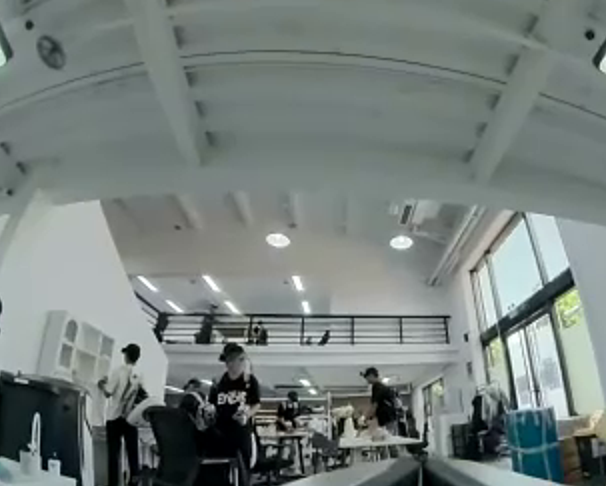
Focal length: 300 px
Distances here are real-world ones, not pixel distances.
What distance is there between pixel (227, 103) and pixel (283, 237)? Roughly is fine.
Around 19 feet.
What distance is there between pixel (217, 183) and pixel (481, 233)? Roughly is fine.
Around 19 feet.
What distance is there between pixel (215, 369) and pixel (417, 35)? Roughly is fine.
Around 26 feet.
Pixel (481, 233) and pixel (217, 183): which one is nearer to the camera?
Pixel (217, 183).
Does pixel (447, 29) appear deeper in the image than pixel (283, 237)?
nope
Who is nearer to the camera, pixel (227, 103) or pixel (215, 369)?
That would be pixel (227, 103).
